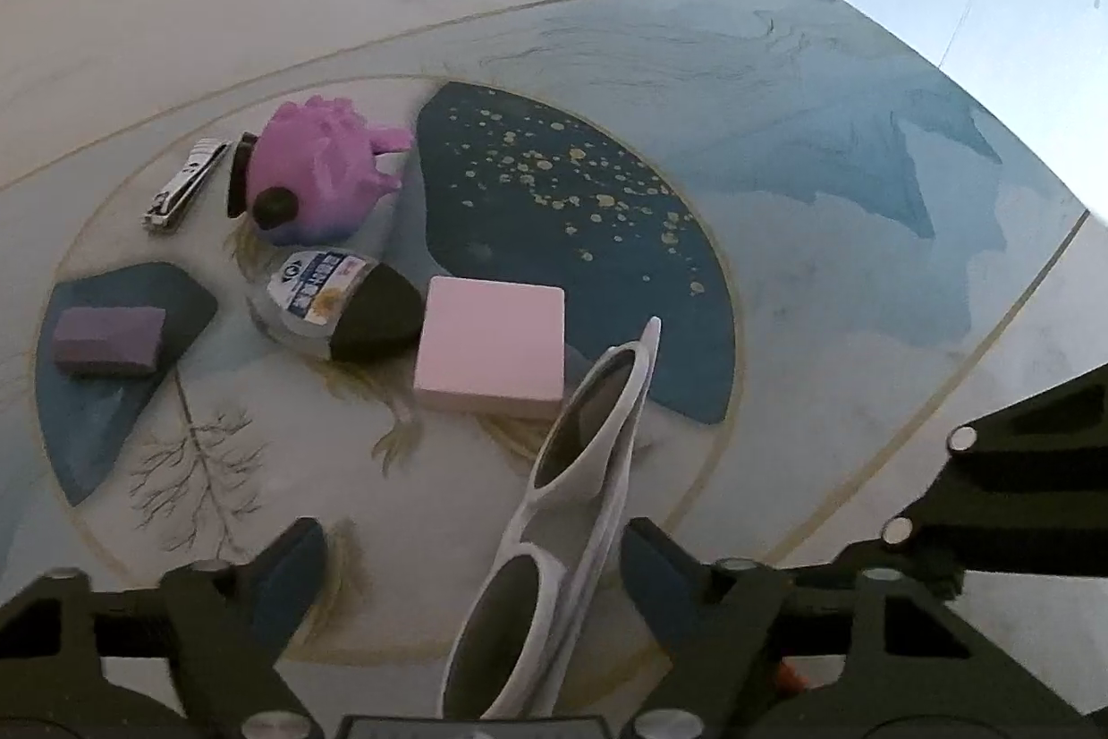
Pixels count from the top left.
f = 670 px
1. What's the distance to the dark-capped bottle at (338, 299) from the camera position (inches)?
Looks like 7.6 inches.
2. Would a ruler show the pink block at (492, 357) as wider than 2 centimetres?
Yep
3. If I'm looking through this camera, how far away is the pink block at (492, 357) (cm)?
Approximately 19.1 centimetres.
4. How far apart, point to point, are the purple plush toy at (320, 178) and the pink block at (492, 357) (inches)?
approx 2.9 inches
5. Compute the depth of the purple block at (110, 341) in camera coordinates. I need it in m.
Its depth is about 0.188 metres.
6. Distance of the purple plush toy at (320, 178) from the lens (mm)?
About 192 millimetres.
